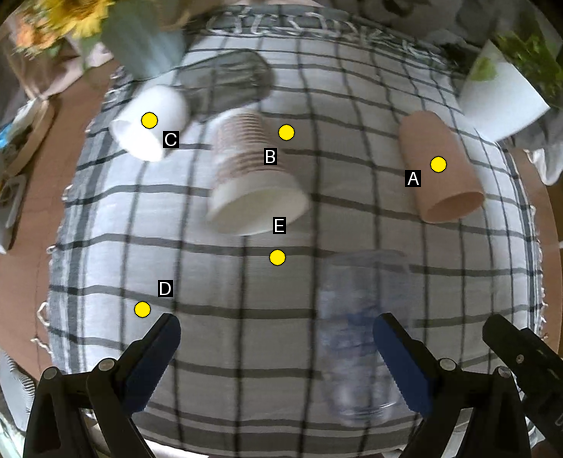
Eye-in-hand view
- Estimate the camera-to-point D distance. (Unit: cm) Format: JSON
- {"estimate_cm": 18.0}
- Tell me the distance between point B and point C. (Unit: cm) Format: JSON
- {"estimate_cm": 14.0}
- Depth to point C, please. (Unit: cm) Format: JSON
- {"estimate_cm": 17.4}
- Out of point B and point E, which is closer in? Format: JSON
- {"estimate": "point E"}
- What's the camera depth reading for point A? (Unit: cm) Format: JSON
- {"estimate_cm": 17.2}
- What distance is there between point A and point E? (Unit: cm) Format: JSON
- {"estimate_cm": 16.9}
